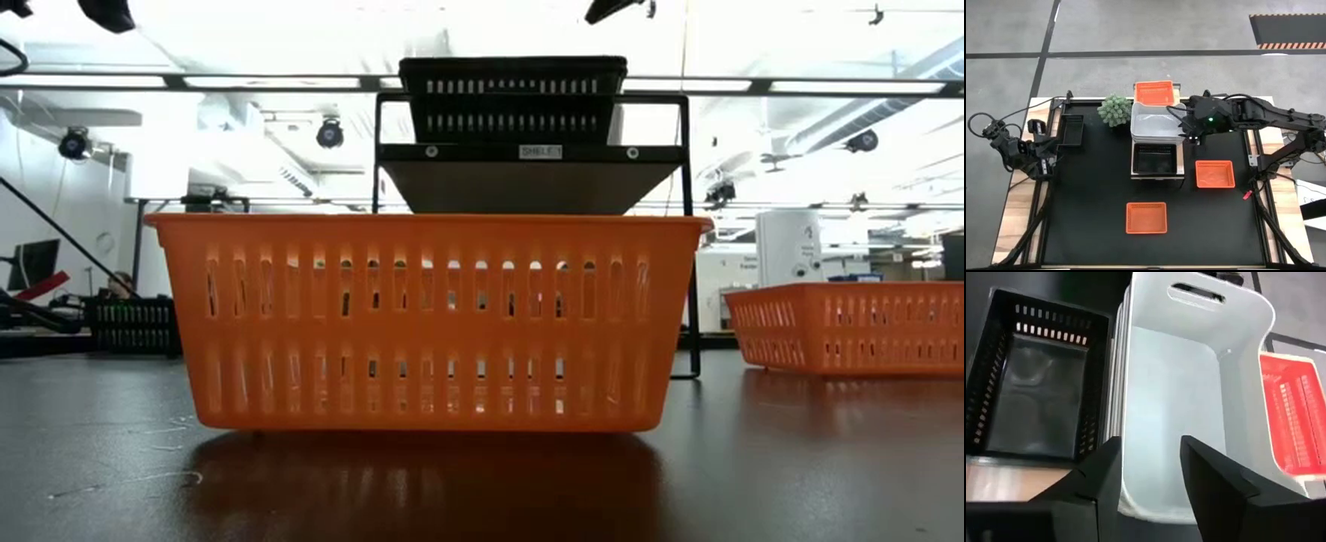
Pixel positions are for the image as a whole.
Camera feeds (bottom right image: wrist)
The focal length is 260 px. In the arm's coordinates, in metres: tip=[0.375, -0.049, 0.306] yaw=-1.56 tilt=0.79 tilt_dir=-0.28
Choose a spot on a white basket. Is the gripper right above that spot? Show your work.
White basket: at (1194, 400)
Spot straight below the gripper: (1082, 495)
Offset right in the picture ≈ 0.098 m
Offset up in the picture ≈ 0.093 m
Picture right, in the arm's axes = (cos(yaw), sin(yaw)) = (cos(-1.56), sin(-1.56)) = (0.011, -1.000)
Picture up, in the arm's axes = (-sin(yaw), cos(yaw)) = (1.000, 0.011)
Move = offset right × picture right + offset up × picture up = 0.098 × (0.011, -1.000) + 0.093 × (1.000, 0.011) = (0.094, -0.097) m
New position = tip + move = (0.375, -0.049) + (0.094, -0.097) = (0.469, -0.146) m
Length of the move = √(0.094² + (-0.097)²) = 0.135 m
Lined up (within 0.02 m)? 0.135 ≥ 0.02, so no
